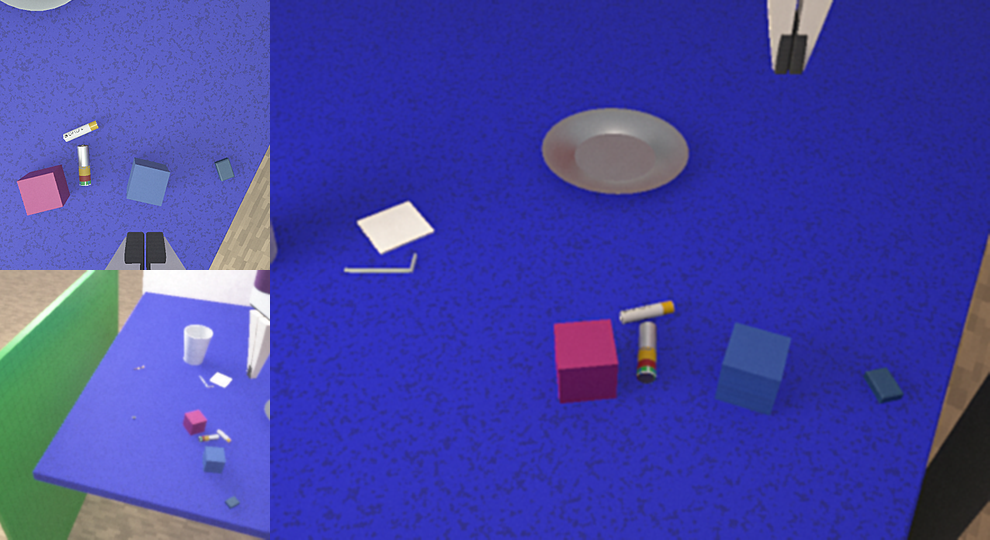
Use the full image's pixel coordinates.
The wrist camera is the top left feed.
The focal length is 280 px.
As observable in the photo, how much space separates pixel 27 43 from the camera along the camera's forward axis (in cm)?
34.3

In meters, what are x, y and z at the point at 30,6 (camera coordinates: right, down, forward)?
(-0.119, -0.146, 0.325)

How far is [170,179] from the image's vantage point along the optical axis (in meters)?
0.37

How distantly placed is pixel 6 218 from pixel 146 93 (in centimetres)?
24.2

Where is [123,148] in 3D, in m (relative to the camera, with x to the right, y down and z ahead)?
(-0.015, 0.017, 0.360)

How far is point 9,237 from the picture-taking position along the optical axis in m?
0.37

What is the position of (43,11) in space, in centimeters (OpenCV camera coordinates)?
(-10.9, -14.6, 33.9)

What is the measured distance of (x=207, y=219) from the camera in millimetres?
374

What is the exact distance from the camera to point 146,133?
0.36 meters

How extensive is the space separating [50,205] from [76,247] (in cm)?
8.7

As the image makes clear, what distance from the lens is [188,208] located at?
1.219 feet

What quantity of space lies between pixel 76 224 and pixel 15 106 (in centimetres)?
17.0

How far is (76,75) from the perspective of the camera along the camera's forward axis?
348 millimetres

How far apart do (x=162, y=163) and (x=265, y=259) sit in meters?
1.33

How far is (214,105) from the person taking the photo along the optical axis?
1.172ft

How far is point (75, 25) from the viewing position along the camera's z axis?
0.34 meters
